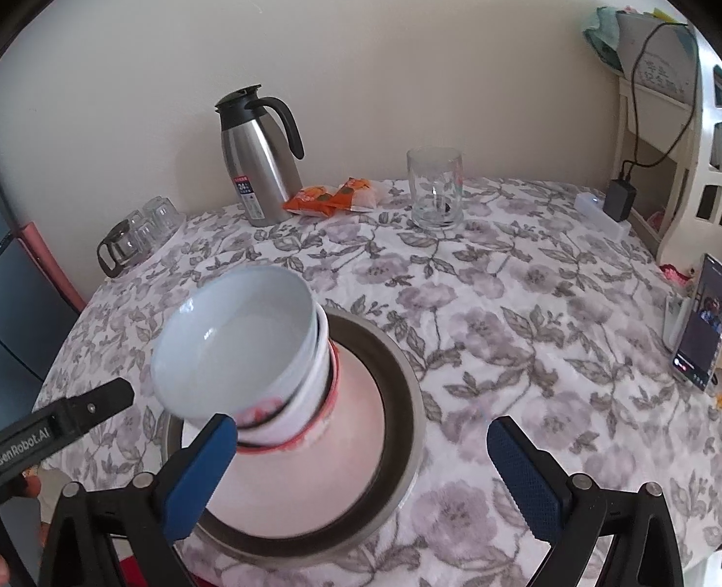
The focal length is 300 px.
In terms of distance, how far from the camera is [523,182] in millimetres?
528

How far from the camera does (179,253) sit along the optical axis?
1.937 ft

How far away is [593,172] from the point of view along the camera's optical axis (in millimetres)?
494

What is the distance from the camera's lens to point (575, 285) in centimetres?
32.0

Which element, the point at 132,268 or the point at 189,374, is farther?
the point at 132,268

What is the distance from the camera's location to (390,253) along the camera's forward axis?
42.4cm

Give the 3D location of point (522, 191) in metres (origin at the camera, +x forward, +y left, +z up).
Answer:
(0.500, -0.310, 0.206)

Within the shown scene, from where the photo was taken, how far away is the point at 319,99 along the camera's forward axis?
521 mm

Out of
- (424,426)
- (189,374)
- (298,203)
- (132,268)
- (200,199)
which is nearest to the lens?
(189,374)

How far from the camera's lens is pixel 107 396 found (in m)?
0.113

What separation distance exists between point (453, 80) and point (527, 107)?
0.158 m

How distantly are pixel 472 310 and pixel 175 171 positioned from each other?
2.597 feet

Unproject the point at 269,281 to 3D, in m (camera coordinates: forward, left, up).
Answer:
(0.198, 0.062, 0.009)

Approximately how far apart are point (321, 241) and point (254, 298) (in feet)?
0.943

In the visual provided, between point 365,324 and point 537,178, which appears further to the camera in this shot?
point 537,178

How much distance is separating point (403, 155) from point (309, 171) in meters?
0.210

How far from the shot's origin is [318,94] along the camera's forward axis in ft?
1.680

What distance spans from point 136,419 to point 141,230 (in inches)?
18.54

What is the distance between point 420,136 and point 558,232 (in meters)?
0.331

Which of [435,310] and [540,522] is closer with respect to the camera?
[540,522]

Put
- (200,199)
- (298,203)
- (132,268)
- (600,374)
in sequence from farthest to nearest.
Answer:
(200,199) → (132,268) → (298,203) → (600,374)

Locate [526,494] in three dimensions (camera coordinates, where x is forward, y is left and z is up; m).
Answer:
(0.065, -0.051, -0.059)

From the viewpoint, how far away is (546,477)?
60 millimetres
